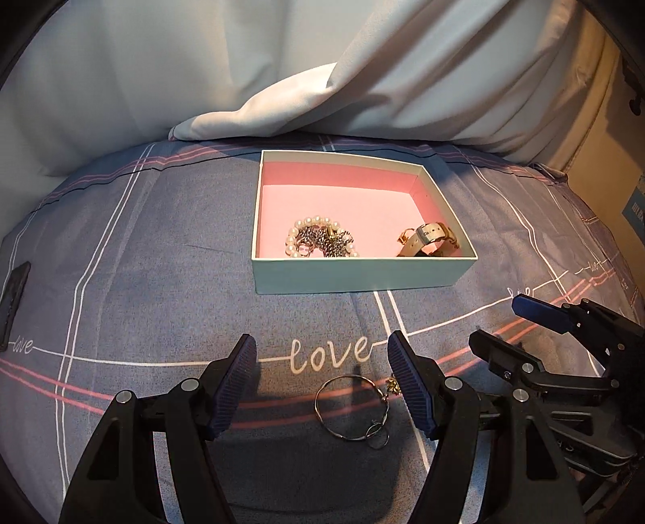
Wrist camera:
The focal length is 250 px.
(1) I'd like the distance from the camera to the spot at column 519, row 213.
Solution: Roughly 0.329 m.
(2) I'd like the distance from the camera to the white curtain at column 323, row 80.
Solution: Roughly 0.204 m.
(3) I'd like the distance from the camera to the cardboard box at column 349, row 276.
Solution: Roughly 0.193 m.
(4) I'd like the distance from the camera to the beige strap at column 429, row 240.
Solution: Roughly 0.193 m.
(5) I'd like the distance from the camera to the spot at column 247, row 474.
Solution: Roughly 0.113 m.
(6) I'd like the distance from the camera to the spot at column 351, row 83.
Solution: Roughly 0.232 m.
